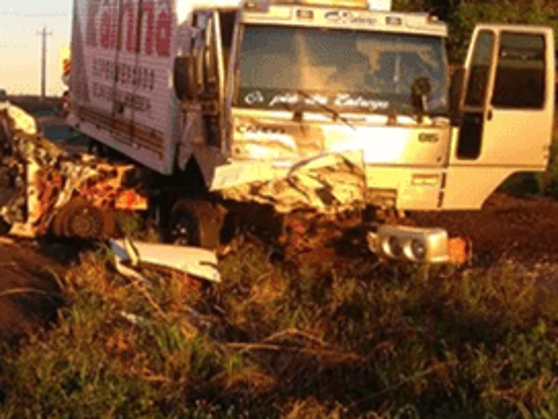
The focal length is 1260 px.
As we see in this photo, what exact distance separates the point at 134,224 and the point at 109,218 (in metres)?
0.38

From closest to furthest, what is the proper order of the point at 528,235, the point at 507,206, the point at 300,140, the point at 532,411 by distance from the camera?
the point at 532,411, the point at 300,140, the point at 528,235, the point at 507,206

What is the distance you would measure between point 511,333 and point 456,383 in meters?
0.93

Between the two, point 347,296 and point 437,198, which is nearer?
point 347,296

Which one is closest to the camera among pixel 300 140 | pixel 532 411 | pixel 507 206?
pixel 532 411

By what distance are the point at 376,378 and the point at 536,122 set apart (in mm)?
5596

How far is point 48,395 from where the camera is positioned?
20.3 feet

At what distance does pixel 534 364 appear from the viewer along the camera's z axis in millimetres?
6673

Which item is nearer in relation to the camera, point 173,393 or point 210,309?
point 173,393

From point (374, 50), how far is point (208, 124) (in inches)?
63.7

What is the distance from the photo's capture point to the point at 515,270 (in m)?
10.2

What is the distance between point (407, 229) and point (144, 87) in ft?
17.4

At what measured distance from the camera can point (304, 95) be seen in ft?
35.8

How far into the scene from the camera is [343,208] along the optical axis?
1041 centimetres

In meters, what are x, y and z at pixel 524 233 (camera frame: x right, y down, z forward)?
(2.45, 0.23, 12.93)

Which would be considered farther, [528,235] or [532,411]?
[528,235]

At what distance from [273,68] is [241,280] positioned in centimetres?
204

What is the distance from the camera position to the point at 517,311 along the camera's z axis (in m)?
8.22

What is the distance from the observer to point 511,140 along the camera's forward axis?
11.8 meters

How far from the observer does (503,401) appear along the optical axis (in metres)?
5.98

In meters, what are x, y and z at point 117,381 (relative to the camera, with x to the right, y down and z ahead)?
(-0.83, 0.88, 6.43)

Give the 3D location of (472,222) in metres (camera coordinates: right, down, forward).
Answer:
(2.06, 0.14, 13.68)

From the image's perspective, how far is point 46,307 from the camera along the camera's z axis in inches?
386
